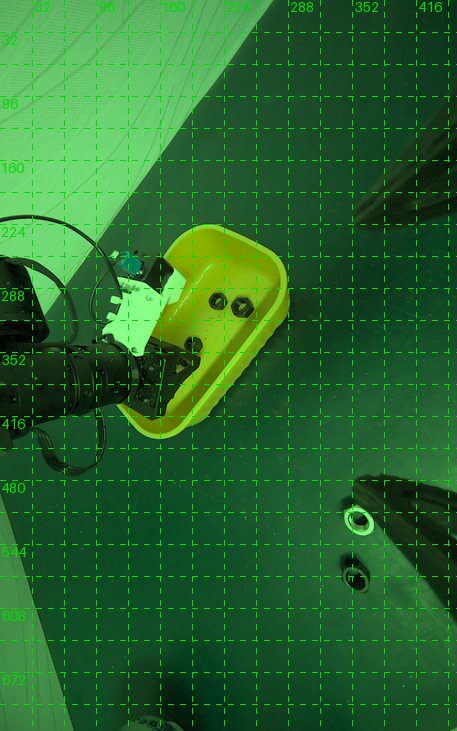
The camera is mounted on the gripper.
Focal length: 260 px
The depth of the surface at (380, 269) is 0.28 m.
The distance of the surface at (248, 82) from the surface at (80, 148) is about 0.28 m.
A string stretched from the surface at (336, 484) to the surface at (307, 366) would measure 0.13 m.
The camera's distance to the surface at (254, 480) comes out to 0.30 m.
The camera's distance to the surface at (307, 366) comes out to 0.30 m.
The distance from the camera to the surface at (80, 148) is 0.41 m.
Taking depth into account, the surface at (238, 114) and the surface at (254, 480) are 0.55 m apart.
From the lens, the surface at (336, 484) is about 0.26 m away.
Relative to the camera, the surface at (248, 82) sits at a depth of 0.42 m.
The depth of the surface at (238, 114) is 0.41 m.
